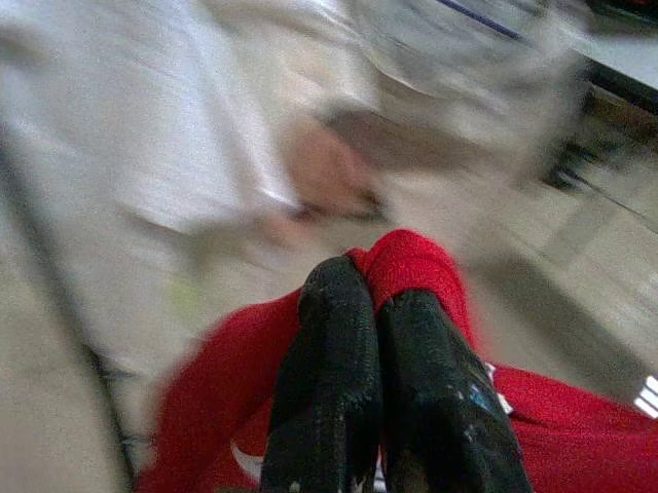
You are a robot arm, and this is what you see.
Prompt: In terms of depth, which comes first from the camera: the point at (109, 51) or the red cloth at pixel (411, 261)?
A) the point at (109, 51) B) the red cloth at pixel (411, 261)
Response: B

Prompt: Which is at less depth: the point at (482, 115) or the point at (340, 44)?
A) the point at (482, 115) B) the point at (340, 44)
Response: B

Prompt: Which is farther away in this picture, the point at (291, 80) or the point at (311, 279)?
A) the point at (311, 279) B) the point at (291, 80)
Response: B

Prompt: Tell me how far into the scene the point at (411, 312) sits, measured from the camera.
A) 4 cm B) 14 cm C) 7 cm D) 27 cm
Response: C

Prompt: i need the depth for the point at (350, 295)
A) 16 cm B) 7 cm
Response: B

